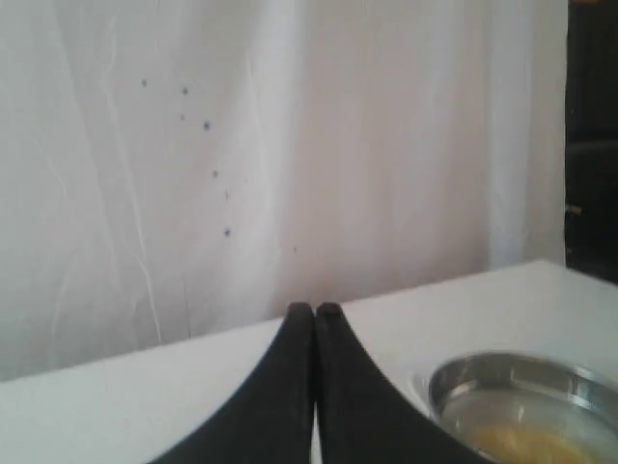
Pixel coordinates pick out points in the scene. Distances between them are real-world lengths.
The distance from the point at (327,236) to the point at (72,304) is 16.7 in.
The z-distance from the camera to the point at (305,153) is 31.8 in.
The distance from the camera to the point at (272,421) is 2.7 in.
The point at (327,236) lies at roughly 33.7 in from the camera.
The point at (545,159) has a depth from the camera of 39.7 in.
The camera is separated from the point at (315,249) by 33.5 in.
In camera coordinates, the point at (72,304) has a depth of 28.6 in.
